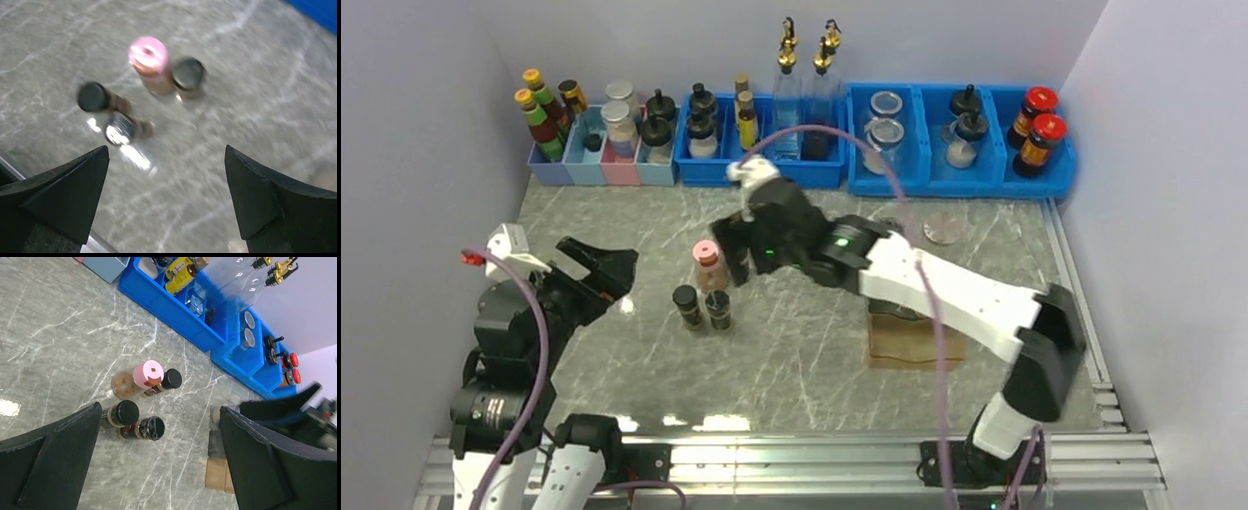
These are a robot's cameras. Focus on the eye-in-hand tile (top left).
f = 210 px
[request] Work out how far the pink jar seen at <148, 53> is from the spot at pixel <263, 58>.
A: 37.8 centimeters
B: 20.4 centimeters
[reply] B
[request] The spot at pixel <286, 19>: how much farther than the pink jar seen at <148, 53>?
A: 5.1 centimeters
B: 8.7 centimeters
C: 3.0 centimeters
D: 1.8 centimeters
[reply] B
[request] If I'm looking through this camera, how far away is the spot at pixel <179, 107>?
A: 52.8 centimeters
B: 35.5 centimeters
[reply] B
